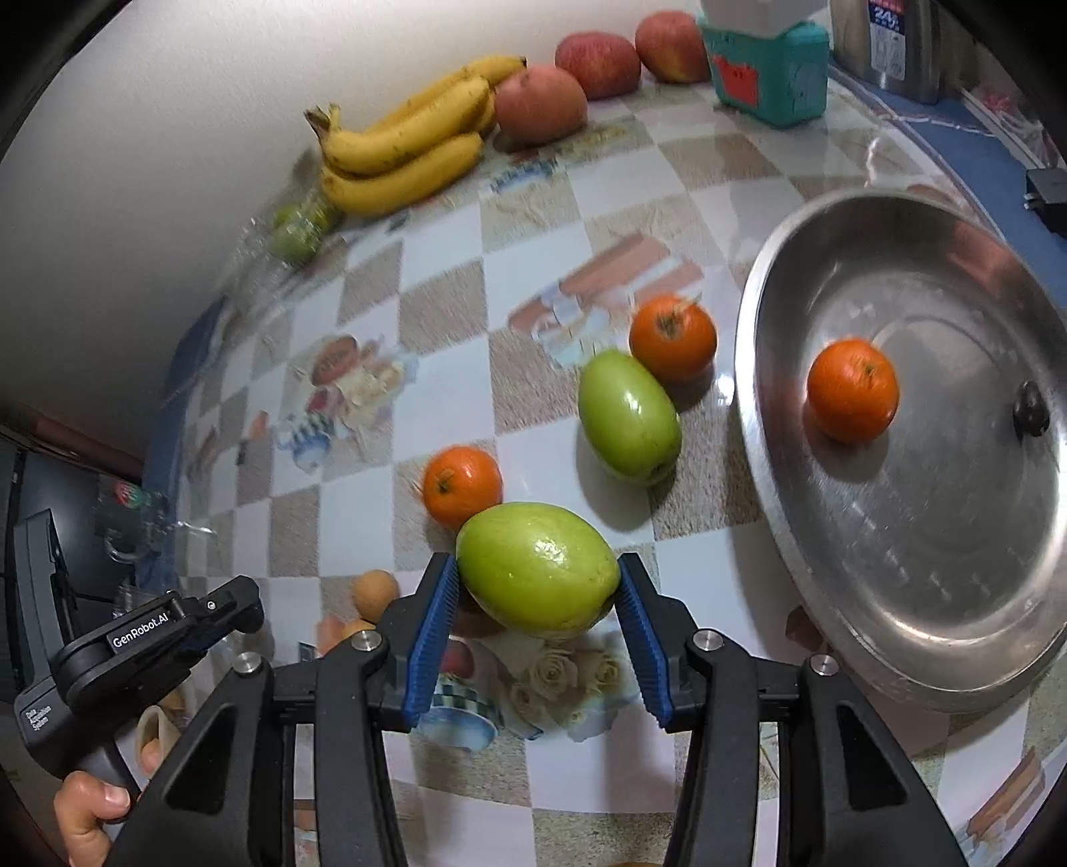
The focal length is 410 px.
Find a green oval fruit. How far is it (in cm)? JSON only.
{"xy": [537, 577], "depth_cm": 10.6}
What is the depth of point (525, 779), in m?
0.144
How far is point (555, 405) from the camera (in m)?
0.188
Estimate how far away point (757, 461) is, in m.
0.118
